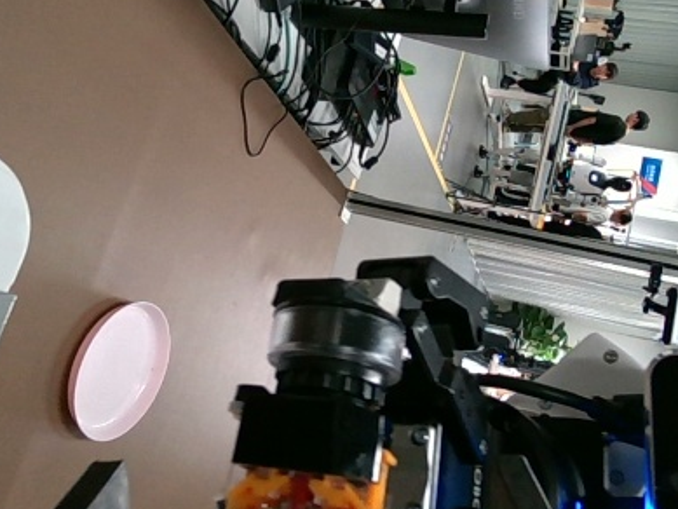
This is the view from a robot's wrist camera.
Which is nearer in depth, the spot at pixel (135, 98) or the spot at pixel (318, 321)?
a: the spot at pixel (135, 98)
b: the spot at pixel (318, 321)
b
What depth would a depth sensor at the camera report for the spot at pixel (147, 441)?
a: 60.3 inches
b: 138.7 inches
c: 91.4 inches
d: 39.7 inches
d
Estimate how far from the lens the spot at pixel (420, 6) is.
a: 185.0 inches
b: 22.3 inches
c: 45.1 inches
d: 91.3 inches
c
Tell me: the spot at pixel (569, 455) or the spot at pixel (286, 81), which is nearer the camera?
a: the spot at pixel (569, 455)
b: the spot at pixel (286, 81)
a
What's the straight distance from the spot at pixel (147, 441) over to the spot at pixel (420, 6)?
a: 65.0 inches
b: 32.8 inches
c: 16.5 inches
b
